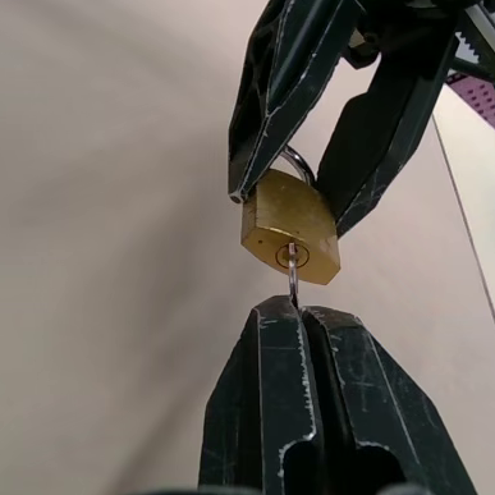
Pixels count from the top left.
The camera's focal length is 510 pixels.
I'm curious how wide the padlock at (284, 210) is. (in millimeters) Maybe 27 millimeters.
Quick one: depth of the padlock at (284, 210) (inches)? Close to 5.0 inches.
